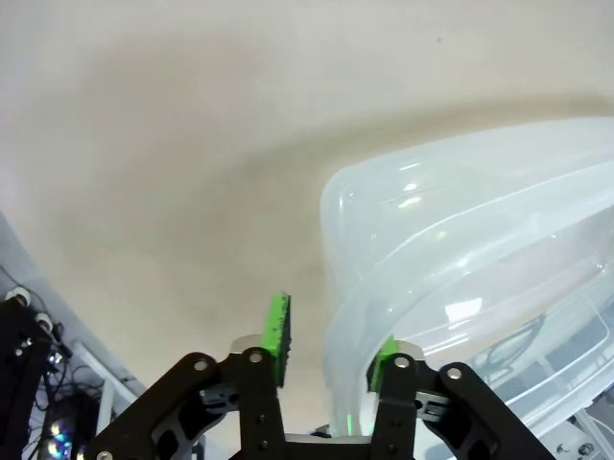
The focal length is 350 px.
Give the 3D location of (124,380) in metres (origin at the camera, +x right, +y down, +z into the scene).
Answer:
(-0.841, 0.672, 1.351)

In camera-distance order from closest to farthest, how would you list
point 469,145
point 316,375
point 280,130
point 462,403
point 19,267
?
point 462,403, point 280,130, point 469,145, point 316,375, point 19,267

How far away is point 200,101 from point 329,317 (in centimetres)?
14.3

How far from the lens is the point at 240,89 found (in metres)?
0.132

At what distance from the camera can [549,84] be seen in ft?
0.528

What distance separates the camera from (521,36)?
142 millimetres

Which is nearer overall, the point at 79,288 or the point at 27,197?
the point at 27,197

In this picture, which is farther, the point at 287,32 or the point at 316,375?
the point at 316,375

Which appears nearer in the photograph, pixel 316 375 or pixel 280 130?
pixel 280 130

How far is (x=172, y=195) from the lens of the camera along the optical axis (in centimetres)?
14.8

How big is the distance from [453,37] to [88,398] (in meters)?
1.896

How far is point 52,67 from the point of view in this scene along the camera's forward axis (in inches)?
4.12

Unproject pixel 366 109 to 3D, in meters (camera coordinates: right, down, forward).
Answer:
(0.027, -0.057, 0.149)

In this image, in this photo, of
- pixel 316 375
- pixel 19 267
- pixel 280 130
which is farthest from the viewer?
pixel 19 267

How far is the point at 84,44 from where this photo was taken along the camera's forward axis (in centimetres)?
10.5

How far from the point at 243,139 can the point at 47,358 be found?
5.044ft

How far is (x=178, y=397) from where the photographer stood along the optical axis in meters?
0.086

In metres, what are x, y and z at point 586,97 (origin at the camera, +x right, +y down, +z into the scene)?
(0.194, -0.096, 0.171)

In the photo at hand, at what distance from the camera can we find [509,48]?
14.5cm

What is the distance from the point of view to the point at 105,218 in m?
0.145

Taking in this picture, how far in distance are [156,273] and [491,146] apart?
7.55 inches

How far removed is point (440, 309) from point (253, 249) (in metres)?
0.137

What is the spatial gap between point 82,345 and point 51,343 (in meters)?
0.146
